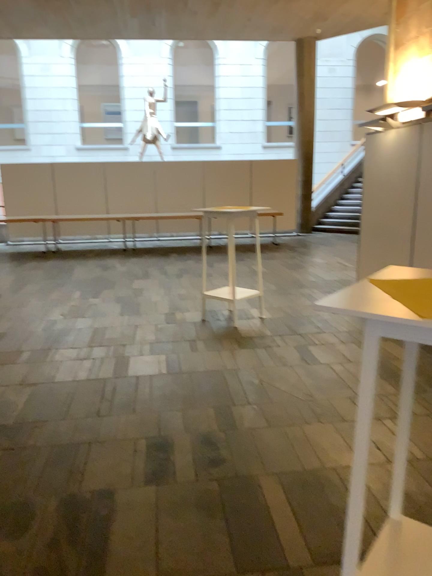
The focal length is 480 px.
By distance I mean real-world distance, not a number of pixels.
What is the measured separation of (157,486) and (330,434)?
1.06m

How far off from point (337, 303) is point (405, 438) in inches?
28.3

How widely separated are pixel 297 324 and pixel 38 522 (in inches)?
128

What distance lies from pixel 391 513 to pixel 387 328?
947 mm

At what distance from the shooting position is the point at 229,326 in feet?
15.8

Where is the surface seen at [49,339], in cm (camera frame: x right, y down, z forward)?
(-159, 51, 455)

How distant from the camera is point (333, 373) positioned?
368cm

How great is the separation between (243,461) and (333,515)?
0.57 metres

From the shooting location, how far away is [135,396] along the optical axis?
11.0ft

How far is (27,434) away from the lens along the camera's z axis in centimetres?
288

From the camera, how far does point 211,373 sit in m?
3.72

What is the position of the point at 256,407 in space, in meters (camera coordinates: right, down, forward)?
(0.26, 0.79, 3.16)

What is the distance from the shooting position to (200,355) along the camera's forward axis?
4113mm

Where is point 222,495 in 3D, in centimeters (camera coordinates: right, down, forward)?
(3, 100, 230)

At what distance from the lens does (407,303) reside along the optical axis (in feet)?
3.78

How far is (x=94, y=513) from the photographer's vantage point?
2.18 metres

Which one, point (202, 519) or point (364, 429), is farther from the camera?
point (202, 519)

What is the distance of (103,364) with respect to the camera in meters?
3.94

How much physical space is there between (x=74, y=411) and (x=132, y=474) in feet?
2.80
